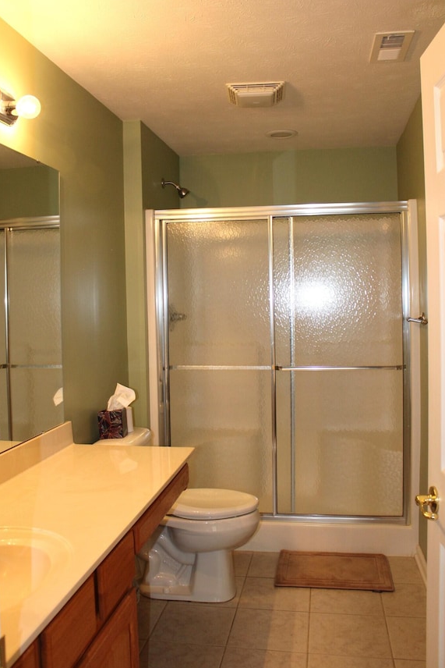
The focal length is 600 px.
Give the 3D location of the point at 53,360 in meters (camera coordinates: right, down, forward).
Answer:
(-0.66, 0.10, 2.35)

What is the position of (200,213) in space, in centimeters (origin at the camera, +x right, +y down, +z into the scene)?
(-13, -69, 343)

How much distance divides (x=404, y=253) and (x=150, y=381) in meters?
1.58

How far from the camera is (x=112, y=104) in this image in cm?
290

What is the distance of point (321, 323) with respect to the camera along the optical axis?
3398 mm

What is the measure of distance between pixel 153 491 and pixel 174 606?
1318mm

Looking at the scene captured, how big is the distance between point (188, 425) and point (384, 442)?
3.70ft

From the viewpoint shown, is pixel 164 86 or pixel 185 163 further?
pixel 185 163

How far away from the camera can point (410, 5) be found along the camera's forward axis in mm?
1976

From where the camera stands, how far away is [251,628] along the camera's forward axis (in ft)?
8.78

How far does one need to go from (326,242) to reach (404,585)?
6.03 feet

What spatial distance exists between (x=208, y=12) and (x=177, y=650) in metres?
2.46

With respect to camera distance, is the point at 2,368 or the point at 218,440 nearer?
the point at 2,368

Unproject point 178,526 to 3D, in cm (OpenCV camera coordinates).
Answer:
(-20, 89, 278)

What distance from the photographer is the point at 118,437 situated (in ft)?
9.12

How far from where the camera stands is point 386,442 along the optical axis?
3.39 meters

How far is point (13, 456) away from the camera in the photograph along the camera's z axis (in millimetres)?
2069

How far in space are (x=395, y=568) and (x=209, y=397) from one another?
1.36m

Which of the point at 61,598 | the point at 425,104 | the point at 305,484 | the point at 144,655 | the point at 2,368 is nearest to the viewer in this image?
the point at 61,598

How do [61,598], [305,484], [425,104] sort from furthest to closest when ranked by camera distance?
[305,484], [425,104], [61,598]

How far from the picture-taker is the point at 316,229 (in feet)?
11.1

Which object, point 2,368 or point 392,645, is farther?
point 392,645

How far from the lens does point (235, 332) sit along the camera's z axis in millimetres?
3477
